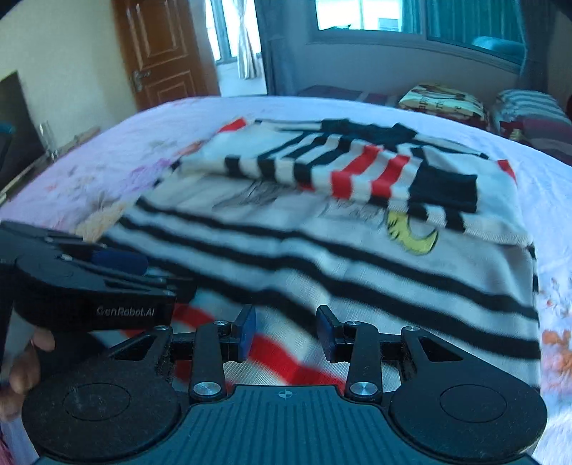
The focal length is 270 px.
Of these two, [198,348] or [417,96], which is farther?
[417,96]

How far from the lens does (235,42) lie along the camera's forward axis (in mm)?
3160

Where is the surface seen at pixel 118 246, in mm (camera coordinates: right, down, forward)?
(-172, 0, 235)

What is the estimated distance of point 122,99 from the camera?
66.37 inches

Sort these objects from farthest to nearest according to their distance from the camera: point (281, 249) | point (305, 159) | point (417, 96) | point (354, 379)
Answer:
point (417, 96) > point (305, 159) > point (281, 249) > point (354, 379)

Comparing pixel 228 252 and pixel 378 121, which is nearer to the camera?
pixel 228 252

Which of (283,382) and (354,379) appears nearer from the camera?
(354,379)

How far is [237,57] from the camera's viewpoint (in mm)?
3295

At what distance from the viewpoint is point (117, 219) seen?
283 millimetres

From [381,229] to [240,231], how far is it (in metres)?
0.119

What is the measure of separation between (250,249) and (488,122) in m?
1.404

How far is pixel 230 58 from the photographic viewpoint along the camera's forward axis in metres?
3.356

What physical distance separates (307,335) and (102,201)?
0.352 metres

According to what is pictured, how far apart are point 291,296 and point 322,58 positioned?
80.61 inches

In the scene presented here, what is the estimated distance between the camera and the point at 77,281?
0.315ft

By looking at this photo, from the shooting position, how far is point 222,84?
355.6cm

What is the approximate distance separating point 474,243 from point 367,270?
0.329 feet

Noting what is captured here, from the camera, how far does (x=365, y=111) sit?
1.539ft

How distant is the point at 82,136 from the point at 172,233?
1.919m

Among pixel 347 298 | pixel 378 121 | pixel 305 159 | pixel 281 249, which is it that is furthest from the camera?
pixel 378 121

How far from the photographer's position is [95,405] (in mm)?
41

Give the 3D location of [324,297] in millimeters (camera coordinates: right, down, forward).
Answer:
(25, 33, 170)

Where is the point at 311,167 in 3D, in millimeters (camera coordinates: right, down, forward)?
(26, -79, 257)
